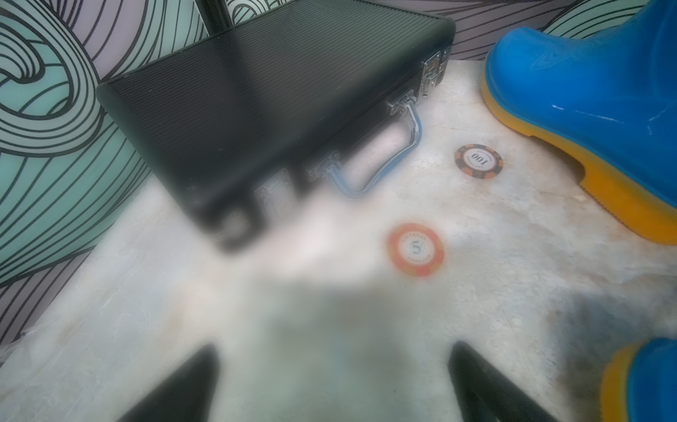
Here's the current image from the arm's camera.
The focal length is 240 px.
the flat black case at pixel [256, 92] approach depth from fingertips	0.152 meters
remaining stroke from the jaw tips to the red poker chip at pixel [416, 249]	0.087 meters
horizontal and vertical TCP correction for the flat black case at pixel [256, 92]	0.063 meters left, 0.085 meters up
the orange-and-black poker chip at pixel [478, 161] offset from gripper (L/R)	0.135 meters right
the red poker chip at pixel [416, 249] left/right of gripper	Right
